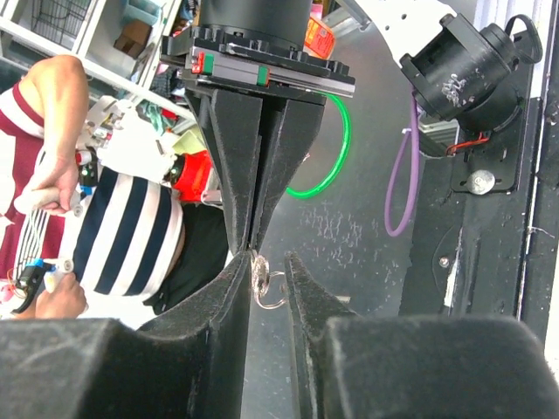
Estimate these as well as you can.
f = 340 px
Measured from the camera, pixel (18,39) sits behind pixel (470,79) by 1313 mm.
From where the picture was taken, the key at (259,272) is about 152 mm away.
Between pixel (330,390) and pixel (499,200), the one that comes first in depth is pixel (330,390).
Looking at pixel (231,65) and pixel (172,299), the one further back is pixel (172,299).
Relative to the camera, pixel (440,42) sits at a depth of 313 mm.
